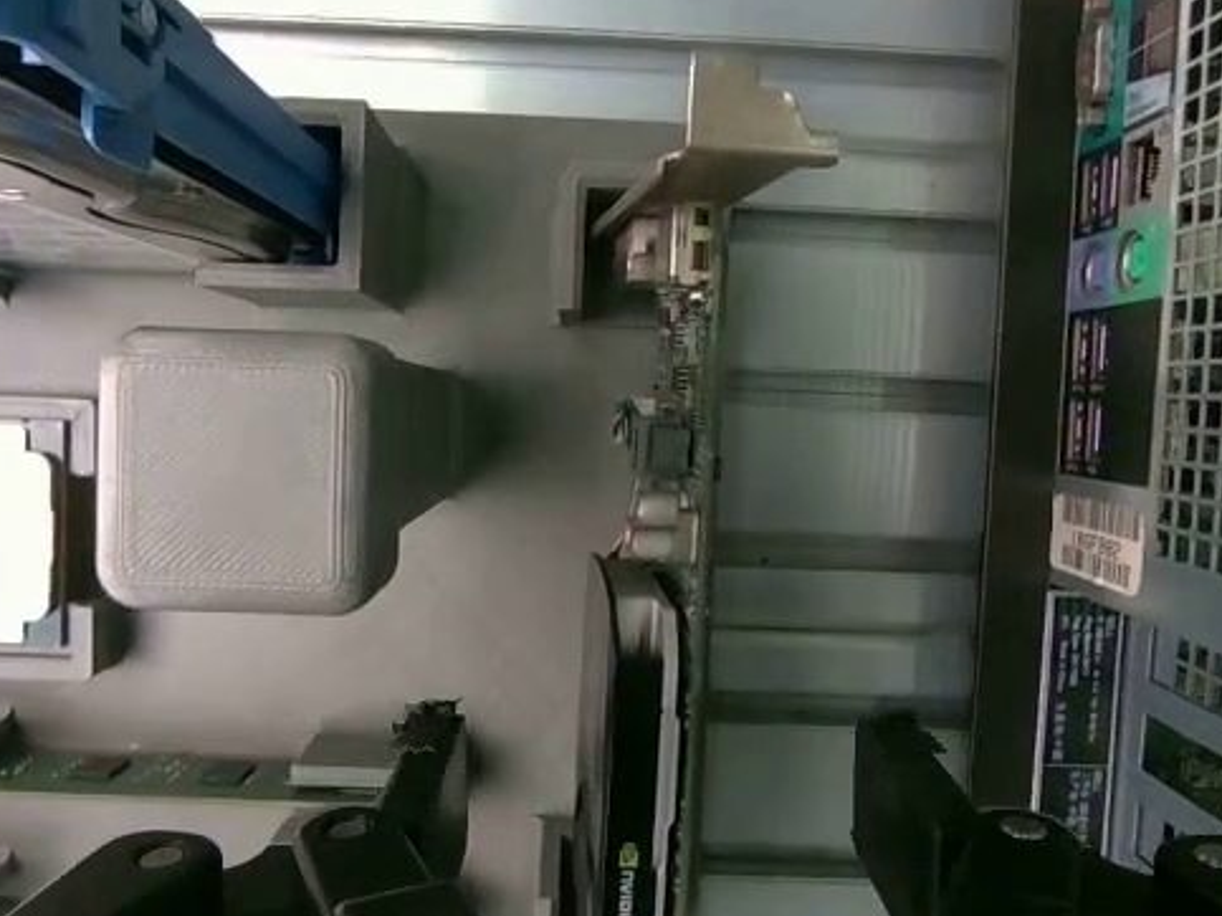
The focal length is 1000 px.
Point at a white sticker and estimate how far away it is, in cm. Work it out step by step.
Location: (1099, 537)
Endpoints: (1091, 581), (1102, 501)
Span in the image = √((1102 − 1091)² + (581 − 501)²) = 81 px
Actual span ≈ 1.8 cm
Distance = focal length × actual span / span in the image = 1000 × 1.8 / 81 = 22.2 cm
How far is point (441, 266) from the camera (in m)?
0.239
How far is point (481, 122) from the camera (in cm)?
23.8
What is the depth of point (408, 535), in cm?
24.2
